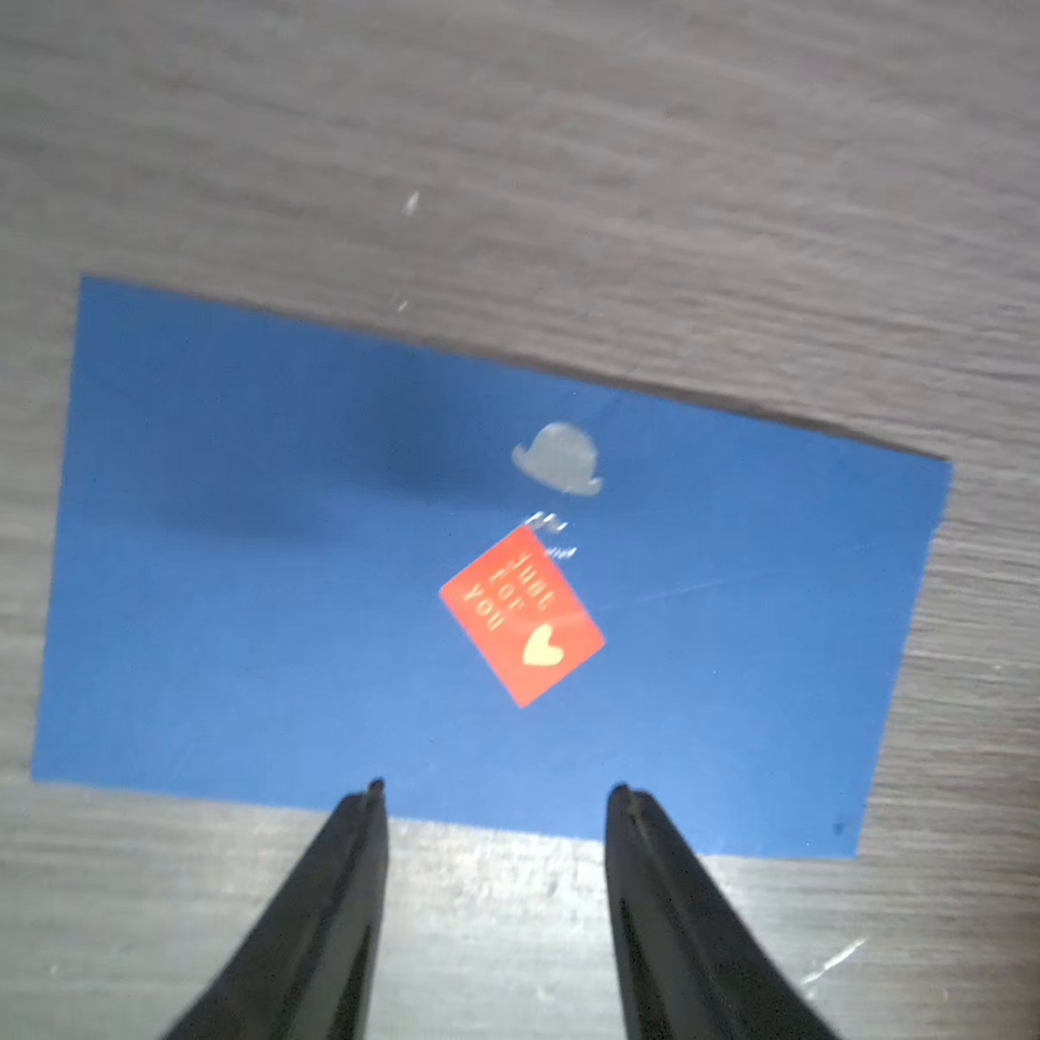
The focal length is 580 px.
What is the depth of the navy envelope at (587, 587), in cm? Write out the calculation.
Actual size ≈ 21.8 cm
Opposite edges: (58, 528), (910, 623)
Size in the image = √((910 − 58)² + (623 − 528)²) = 857 px
Depth = focal length × actual size / size in the image = 580 × 21.8 / 857 = 14.8 cm
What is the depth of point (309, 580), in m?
0.14
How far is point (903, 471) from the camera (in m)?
0.15
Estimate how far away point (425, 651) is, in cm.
14.5
